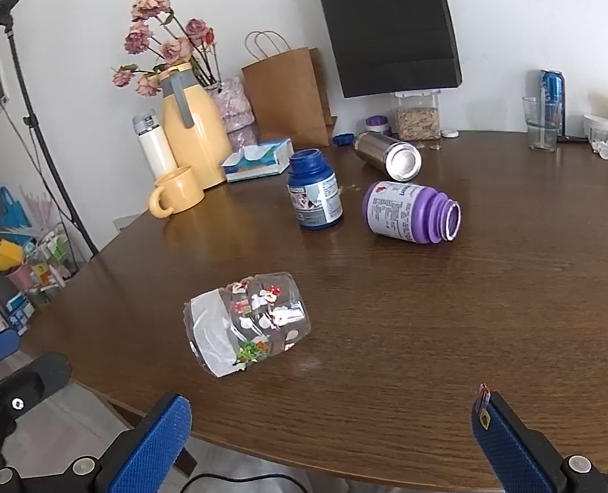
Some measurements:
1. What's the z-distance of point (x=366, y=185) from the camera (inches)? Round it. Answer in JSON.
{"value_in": 21}
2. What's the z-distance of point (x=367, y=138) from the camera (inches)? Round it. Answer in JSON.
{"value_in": 23}
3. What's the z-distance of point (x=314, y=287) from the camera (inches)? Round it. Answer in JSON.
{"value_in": 14}
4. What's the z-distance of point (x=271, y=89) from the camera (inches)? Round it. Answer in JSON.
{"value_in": 32}
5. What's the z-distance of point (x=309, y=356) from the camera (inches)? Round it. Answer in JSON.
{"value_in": 11}
